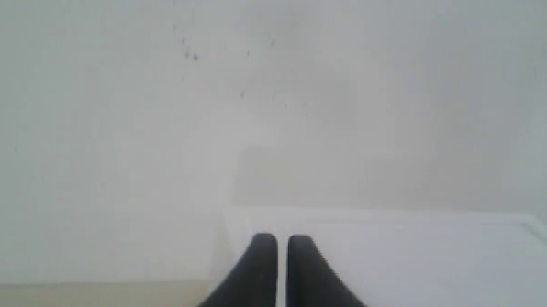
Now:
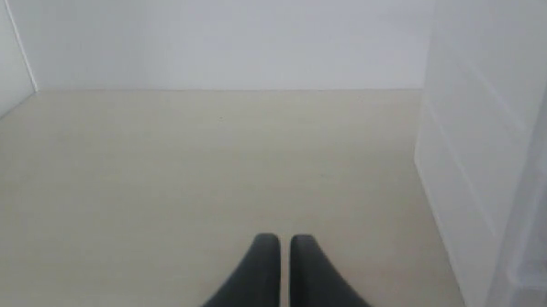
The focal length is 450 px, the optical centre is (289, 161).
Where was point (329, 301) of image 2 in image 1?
on the gripper
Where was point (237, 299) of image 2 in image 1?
on the gripper
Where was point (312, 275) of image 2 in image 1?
on the gripper
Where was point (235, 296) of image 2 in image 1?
on the gripper
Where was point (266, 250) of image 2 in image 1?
on the gripper
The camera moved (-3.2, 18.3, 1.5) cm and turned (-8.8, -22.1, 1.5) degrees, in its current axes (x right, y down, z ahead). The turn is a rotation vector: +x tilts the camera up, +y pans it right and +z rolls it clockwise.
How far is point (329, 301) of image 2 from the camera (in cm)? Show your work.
Same point in image 1: it moves with the camera, so can't triangulate
Estimated depth ≈ 8.2 cm
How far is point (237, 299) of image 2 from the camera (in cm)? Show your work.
Same point in image 1: it moves with the camera, so can't triangulate
Estimated depth ≈ 8.3 cm
